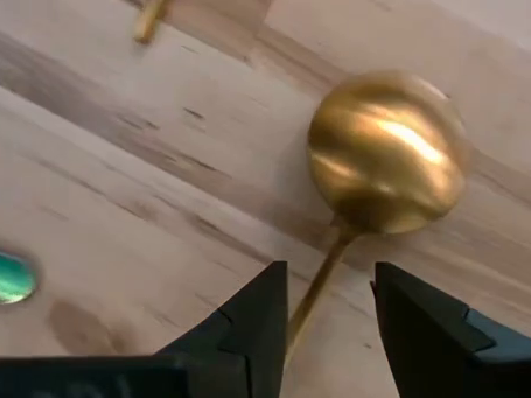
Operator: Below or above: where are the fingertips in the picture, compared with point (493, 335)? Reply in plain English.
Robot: In the picture, the fingertips are above point (493, 335).
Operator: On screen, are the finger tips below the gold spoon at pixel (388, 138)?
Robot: Yes.
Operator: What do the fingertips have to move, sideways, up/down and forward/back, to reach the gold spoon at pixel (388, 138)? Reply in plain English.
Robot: That's 1.6 centimeters to the right, 3.6 centimeters up and 1.7 centimeters forward.
